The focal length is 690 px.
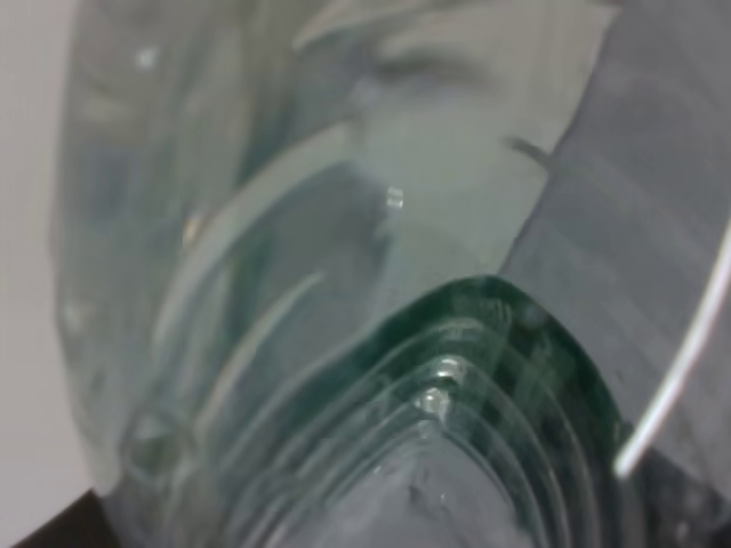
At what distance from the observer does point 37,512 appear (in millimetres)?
335

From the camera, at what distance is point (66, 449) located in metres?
0.32

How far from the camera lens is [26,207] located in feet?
0.70

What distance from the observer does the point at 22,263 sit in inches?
8.78

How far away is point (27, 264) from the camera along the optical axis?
22.5 centimetres

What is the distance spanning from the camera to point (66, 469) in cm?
33.1

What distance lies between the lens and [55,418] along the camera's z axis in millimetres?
295
